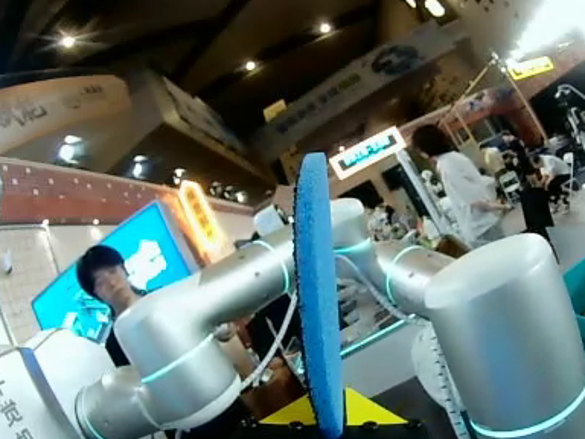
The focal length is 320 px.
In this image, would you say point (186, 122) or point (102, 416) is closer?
point (102, 416)

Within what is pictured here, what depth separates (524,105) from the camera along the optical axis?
4758 millimetres

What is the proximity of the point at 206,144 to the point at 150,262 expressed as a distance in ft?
13.426

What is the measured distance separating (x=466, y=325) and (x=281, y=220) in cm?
204.7

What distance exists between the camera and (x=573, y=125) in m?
4.121

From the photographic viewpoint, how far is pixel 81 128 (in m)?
3.278

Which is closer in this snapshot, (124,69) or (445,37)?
(124,69)

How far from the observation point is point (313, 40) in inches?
214.17

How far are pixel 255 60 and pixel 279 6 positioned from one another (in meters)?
1.190

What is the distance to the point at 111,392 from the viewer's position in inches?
14.37

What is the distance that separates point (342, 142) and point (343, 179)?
32.31 inches

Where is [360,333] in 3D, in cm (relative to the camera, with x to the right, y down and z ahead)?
(33.1, 55.7, 148.4)

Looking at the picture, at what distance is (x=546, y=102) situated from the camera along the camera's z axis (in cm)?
446.7

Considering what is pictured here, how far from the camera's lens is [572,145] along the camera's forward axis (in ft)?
13.078

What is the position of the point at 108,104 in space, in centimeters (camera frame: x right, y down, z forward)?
(-264.1, -173.2, 385.6)

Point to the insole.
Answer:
[314,279]

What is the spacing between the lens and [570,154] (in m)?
3.310

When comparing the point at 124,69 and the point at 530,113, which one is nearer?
the point at 124,69
